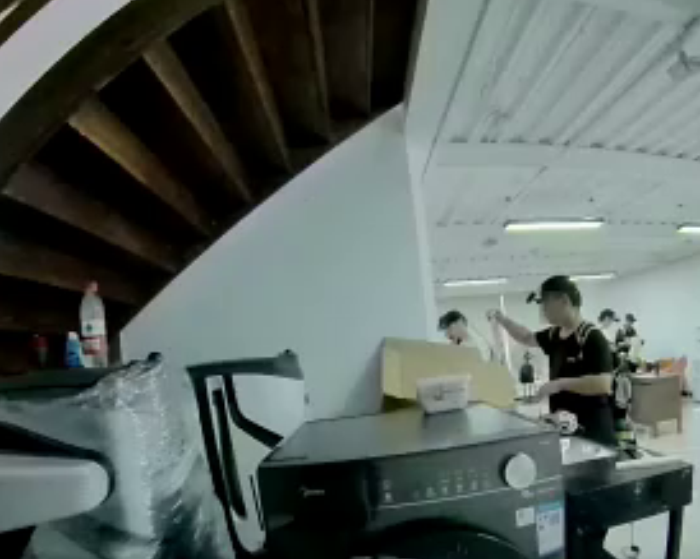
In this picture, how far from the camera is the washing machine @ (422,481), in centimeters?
Maybe 61.4 centimeters.
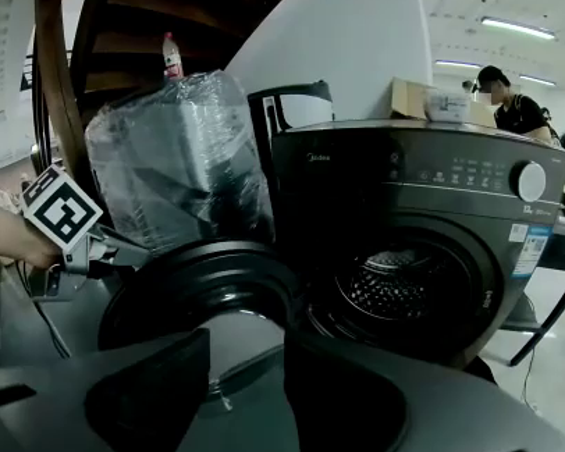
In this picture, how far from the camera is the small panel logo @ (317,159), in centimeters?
Maybe 40.4 centimeters.
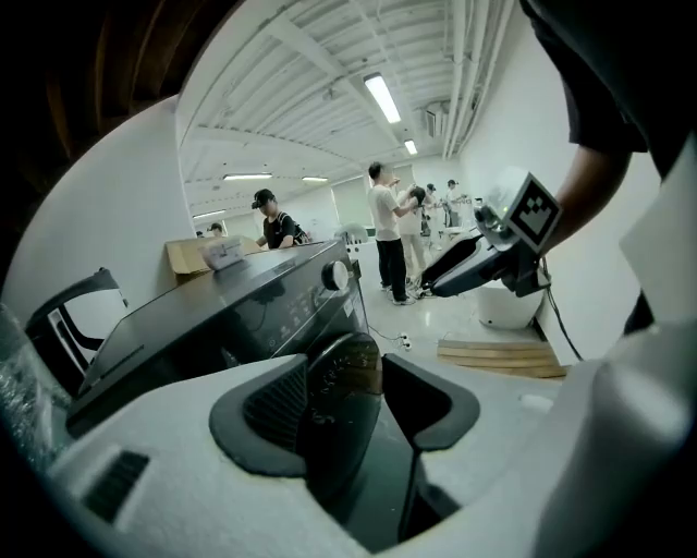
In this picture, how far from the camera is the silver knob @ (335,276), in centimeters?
Maybe 34.9 centimeters.
